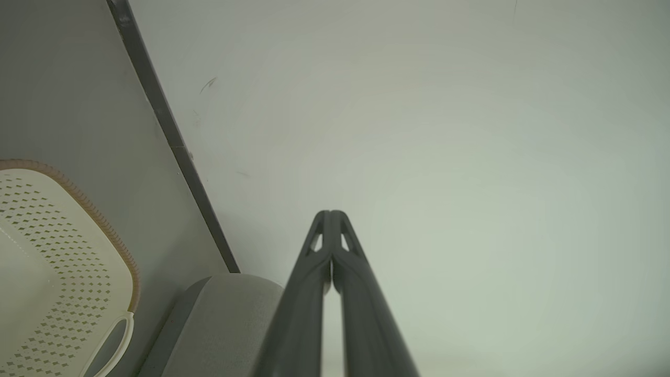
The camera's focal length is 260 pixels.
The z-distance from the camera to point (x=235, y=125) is 47.1 cm.
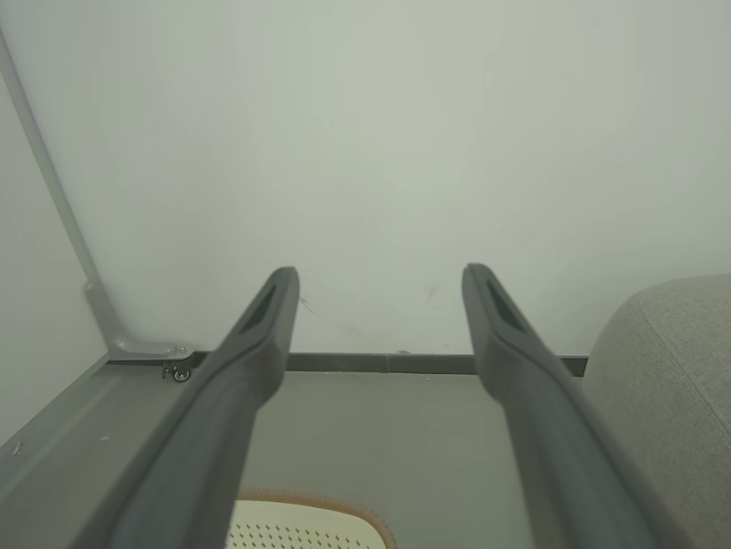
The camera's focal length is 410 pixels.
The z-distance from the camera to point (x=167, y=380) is 100.3 cm.
